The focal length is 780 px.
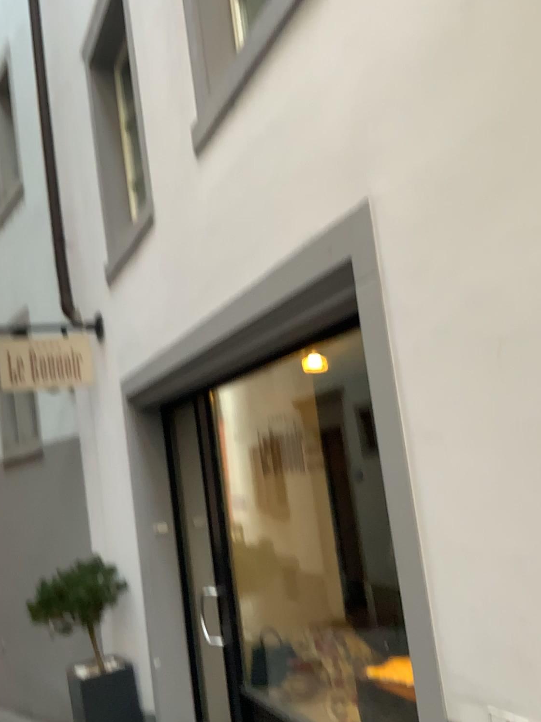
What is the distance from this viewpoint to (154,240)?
451cm

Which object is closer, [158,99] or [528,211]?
[528,211]

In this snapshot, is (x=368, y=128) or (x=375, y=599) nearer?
(x=368, y=128)

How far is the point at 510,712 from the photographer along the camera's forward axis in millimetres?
1890

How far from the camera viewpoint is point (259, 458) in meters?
4.78

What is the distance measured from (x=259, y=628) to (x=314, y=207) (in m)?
2.90

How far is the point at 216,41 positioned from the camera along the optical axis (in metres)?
3.85

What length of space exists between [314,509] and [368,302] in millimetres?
2714

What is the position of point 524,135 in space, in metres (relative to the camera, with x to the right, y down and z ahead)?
(0.56, -0.50, 1.72)

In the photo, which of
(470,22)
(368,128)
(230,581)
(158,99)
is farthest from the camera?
(230,581)

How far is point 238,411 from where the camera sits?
4.79 m

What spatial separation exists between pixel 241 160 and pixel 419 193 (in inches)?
53.6

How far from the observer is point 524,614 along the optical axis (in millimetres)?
1820

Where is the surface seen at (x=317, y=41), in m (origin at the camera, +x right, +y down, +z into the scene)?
(0.15, -1.04, 2.56)

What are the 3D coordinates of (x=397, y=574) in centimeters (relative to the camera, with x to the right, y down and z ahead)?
(38, 64, 232)

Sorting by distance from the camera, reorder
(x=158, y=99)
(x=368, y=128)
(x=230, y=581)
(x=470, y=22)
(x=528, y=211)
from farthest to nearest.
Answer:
(x=230, y=581) → (x=158, y=99) → (x=368, y=128) → (x=470, y=22) → (x=528, y=211)

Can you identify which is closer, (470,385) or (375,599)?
(470,385)

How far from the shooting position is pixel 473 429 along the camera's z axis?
1.95m

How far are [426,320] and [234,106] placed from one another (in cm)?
168

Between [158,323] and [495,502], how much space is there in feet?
9.61

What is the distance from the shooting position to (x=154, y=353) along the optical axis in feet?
14.9

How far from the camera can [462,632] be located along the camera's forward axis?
80.6 inches

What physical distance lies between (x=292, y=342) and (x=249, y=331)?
10.2 inches
